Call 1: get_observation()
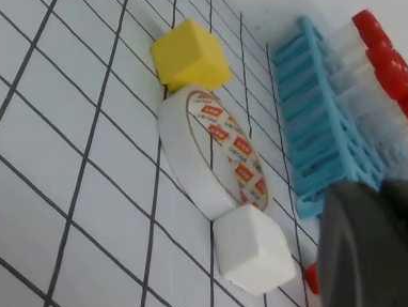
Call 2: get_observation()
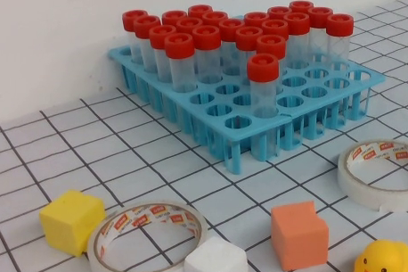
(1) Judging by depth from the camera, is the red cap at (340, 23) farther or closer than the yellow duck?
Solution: farther
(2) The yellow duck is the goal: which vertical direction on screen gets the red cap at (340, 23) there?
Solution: down
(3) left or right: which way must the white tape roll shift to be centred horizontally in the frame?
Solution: left
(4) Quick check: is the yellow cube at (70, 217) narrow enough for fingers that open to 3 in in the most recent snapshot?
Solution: yes
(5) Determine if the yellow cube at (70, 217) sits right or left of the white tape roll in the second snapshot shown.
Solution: left
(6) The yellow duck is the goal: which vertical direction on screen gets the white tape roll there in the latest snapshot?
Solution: down
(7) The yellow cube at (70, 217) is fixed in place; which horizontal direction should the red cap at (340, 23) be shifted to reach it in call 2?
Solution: left
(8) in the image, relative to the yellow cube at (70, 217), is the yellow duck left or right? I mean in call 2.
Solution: right
